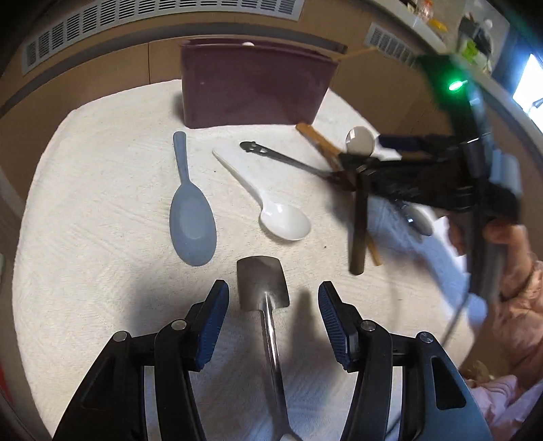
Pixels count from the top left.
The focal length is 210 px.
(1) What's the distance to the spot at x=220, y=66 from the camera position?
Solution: 15.7 centimetres
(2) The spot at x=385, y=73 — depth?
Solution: 42.3 centimetres
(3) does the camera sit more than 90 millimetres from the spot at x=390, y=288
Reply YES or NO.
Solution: YES
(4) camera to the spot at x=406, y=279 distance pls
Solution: 16.6 centimetres
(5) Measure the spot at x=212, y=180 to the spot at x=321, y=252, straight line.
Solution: 11.3 centimetres
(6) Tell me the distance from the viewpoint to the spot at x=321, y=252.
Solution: 16.3 centimetres
